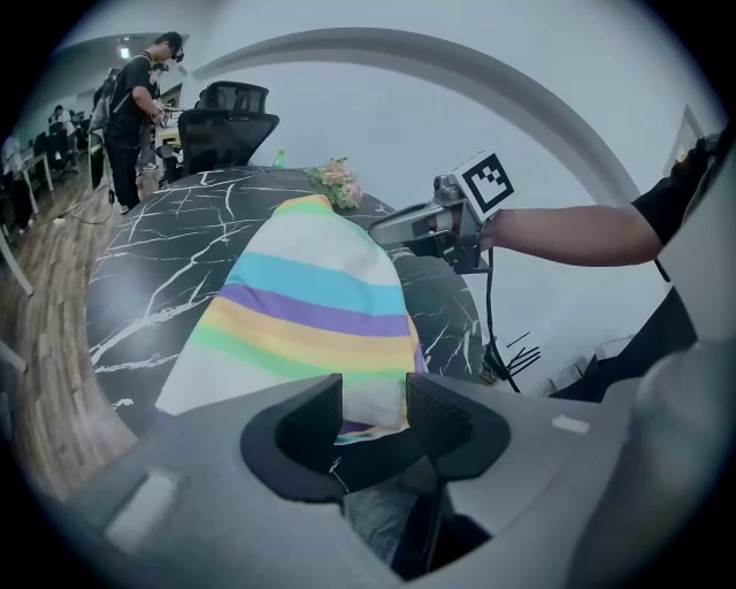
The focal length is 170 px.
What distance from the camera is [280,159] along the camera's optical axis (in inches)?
26.74

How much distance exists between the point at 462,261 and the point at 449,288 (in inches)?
6.78

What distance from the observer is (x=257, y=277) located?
155mm

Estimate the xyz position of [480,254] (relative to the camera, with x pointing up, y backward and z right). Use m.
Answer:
(0.051, -0.223, 0.157)

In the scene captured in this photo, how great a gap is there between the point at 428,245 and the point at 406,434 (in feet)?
0.816

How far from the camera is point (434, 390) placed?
0.072 metres

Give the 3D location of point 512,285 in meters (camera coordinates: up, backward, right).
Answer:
(0.024, -0.774, 0.752)

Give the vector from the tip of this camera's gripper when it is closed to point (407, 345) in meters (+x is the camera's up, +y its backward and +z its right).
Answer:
(0.001, -0.048, 0.027)

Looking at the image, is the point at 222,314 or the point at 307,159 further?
the point at 307,159

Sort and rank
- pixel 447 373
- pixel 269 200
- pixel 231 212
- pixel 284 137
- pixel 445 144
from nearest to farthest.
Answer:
1. pixel 447 373
2. pixel 231 212
3. pixel 269 200
4. pixel 445 144
5. pixel 284 137

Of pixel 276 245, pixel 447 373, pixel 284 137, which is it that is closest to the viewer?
pixel 276 245

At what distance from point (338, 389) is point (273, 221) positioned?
18.8cm

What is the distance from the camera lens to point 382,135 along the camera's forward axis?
0.714 metres

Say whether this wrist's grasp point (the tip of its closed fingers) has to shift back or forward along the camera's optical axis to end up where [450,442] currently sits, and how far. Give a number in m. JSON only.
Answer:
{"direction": "back", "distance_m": 0.056}

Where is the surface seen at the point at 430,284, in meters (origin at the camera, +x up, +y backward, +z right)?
(0.012, -0.361, 0.129)

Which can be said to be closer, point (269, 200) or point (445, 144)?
point (269, 200)

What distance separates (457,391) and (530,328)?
1.184 m

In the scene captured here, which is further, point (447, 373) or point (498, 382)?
point (498, 382)

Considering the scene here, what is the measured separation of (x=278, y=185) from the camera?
0.396 meters

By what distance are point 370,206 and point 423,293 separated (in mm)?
376

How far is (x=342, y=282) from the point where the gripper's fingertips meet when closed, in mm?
97

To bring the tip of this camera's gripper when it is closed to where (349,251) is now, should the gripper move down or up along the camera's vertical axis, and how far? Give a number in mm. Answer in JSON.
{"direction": "up", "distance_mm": 96}

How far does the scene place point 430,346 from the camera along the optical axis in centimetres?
24.0

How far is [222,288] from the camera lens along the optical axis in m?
0.148

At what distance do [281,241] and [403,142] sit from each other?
89.5 centimetres

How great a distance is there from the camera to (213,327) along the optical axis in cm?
12.6

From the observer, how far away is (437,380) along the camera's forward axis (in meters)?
0.082
